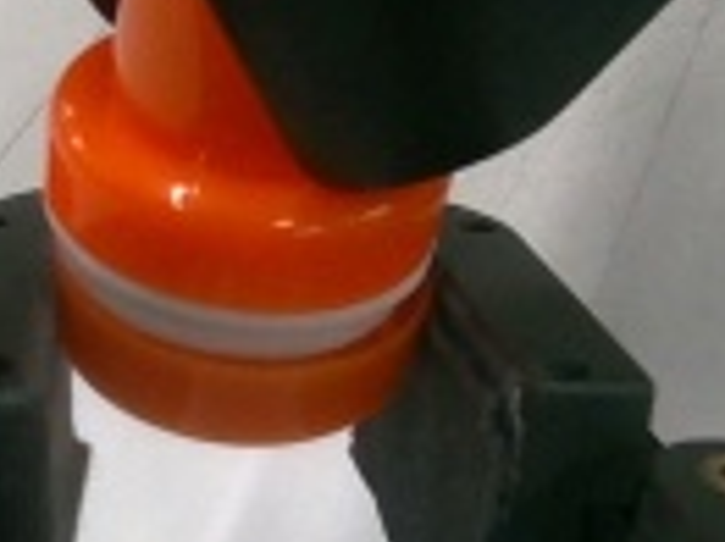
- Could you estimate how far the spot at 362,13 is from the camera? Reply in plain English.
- 2.3 inches, roughly.
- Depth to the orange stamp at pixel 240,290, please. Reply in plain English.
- Close to 3.0 inches.
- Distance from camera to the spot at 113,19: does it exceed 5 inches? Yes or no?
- No
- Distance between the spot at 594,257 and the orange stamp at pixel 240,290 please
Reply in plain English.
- About 4.8 inches.
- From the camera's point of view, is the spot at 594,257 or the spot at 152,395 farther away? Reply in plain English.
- The spot at 594,257 is the more distant one.
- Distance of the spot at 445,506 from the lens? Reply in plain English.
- About 3.2 inches.
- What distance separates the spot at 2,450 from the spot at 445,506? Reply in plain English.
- I get 1.2 inches.
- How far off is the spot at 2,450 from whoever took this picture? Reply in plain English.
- Around 2.7 inches.
